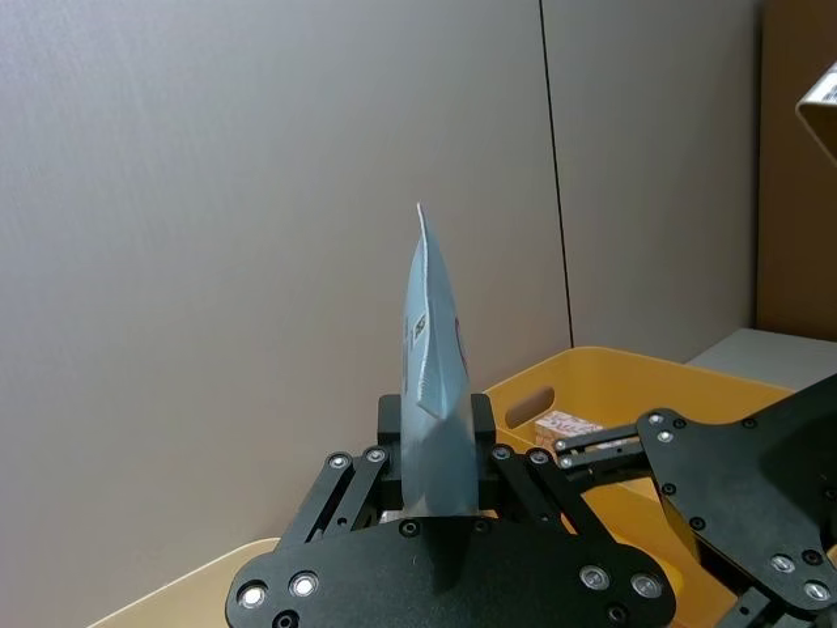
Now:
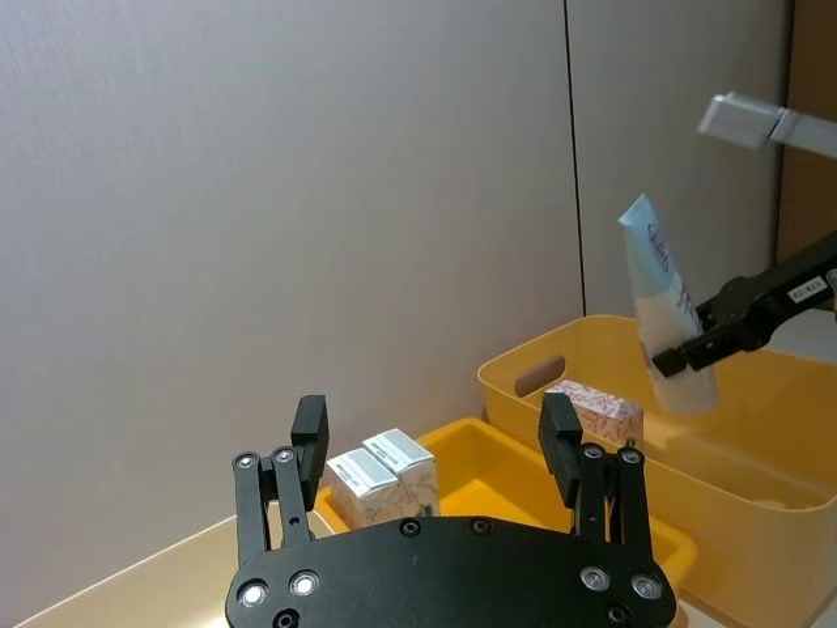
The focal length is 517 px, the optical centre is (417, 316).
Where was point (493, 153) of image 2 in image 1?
[481, 197]
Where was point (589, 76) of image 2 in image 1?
[570, 123]
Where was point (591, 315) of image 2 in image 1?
[579, 347]
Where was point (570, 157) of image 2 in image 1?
[555, 199]
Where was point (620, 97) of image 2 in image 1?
[600, 141]
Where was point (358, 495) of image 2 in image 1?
hidden
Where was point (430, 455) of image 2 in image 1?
hidden
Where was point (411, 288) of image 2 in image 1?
[405, 325]
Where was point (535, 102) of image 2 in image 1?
[520, 149]
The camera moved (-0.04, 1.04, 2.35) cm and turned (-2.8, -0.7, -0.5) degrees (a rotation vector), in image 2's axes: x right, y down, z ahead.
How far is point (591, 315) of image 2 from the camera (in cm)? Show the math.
In image 1: (579, 347)
Lens distortion: small
Corrected for the turn = (579, 347) rotated by (2.8, 0.7, 0.5) degrees = (585, 323)
Disparity in y = 323 - 315 = 8 px, too small to triangulate
Estimated depth: about 62.2 cm
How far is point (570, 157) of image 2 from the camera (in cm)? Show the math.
In image 1: (555, 199)
Lens distortion: small
Corrected for the turn = (555, 199) rotated by (2.8, 0.7, 0.5) degrees = (565, 173)
Disparity in y = 173 - 157 = 16 px
Pixels from centre = 173 - 316 = -143 px
Depth = (focal length * move down - pixels from centre * move ahead) / disparity = (517 * 1.04 - (-143) * 2.35) / 16 = (537.68 - (-336.05)) / 16 = 873.73 / 16 = 54.6 cm
